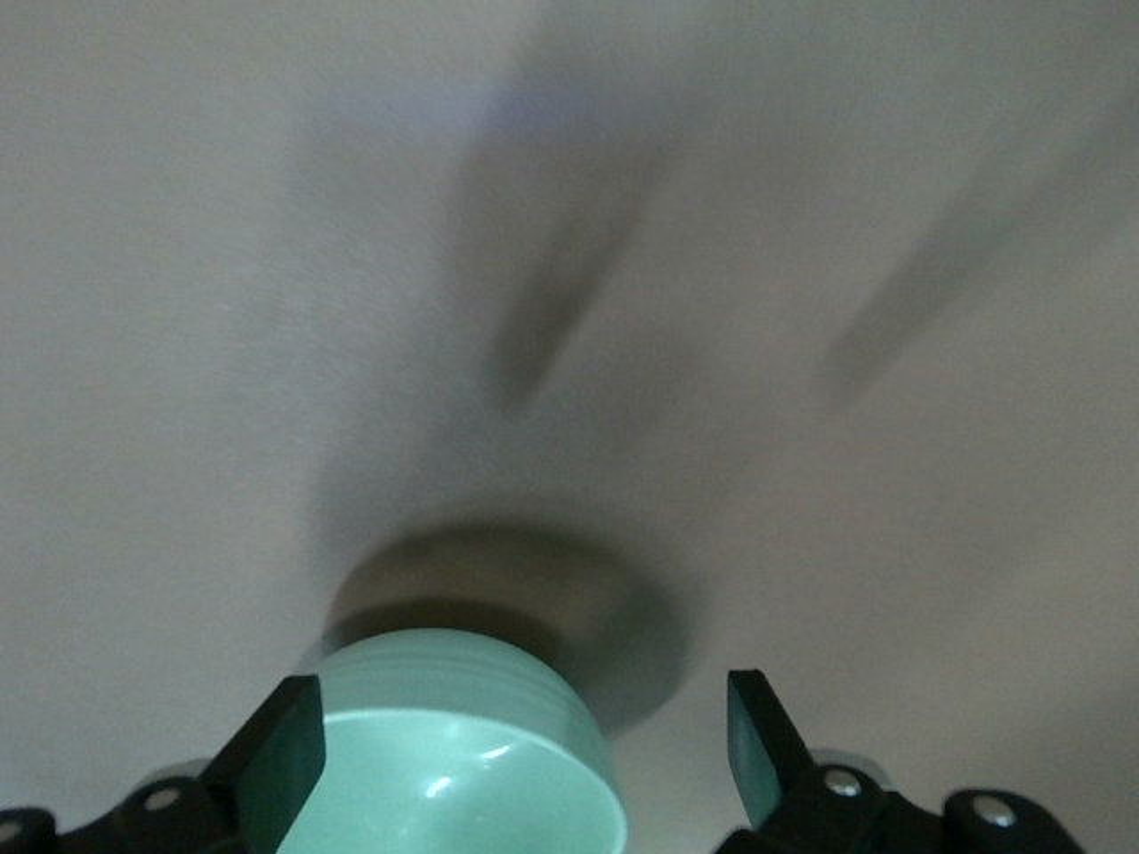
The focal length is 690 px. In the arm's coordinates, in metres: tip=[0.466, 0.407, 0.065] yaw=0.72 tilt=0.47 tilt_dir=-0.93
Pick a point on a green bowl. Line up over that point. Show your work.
Green bowl: at (465, 748)
Spot straight below the gripper: (546, 501)
Gap right in the image ≈ -0.034 m
Gap up in the image ≈ -0.118 m
Image right, in the arm's axes = (cos(yaw), sin(yaw)) = (cos(0.72), sin(0.72)) = (0.752, 0.659)
Image up, in the arm's axes = (-sin(yaw), cos(yaw)) = (-0.659, 0.752)
Move = gap right · image right + gap up · image up = -0.034 · (0.752, 0.659) + (-0.118) · (-0.659, 0.752) = (0.052, -0.111) m
Goal = tip + move = (0.466, 0.407) + (0.052, -0.111) = (0.518, 0.296) m
Length of the move = √(0.052² + (-0.111)²) = 0.123 m
Lined up to begin with (within 0.02 m)? 0.123 ≥ 0.02, so no
